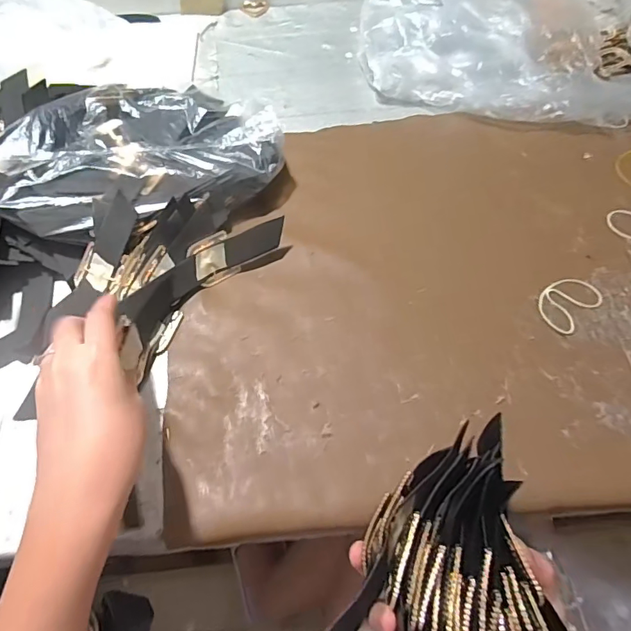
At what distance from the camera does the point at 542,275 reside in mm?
506

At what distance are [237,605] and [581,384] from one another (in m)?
0.79

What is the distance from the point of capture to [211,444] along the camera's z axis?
0.39m

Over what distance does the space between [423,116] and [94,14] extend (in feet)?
1.71

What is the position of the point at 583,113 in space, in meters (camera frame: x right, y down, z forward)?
(0.336, -0.262, 0.614)

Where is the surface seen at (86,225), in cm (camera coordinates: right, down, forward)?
(-24.4, -9.6, 44.8)

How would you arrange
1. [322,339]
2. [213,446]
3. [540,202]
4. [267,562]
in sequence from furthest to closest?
[267,562] > [540,202] > [322,339] > [213,446]

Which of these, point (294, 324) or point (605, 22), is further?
point (605, 22)

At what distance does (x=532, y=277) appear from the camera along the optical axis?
1.658ft

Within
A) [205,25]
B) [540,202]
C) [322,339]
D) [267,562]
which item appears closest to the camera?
[322,339]

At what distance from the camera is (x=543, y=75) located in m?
0.61

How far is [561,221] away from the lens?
54.7 cm

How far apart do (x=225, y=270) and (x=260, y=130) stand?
16.5 centimetres

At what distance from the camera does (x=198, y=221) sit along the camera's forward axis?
0.44 metres

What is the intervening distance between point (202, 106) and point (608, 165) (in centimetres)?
49.7

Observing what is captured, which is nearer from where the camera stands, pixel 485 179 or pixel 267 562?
pixel 485 179

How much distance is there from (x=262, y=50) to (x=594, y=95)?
0.46 metres

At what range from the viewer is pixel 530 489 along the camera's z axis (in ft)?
1.33

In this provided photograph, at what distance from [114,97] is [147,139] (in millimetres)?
76

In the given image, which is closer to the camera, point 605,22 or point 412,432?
point 412,432

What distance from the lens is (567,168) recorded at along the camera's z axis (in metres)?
0.58

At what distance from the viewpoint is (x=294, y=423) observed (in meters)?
0.41

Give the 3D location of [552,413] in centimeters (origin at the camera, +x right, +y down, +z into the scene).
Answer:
(19.6, 8.0, 43.5)
